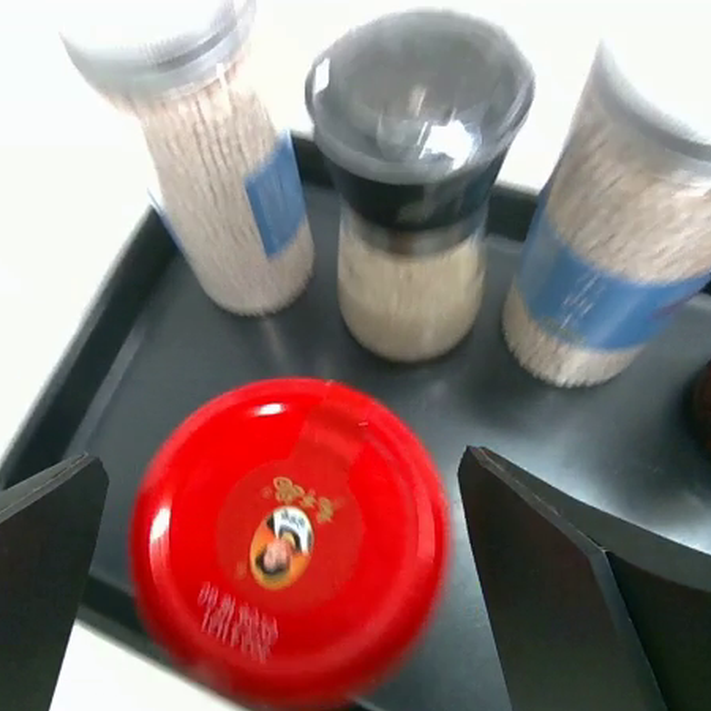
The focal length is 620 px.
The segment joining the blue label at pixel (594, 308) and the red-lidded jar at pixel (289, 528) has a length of 13.6 centimeters.
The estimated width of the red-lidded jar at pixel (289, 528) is 6.3 centimeters.
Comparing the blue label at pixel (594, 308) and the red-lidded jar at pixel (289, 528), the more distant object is the blue label.
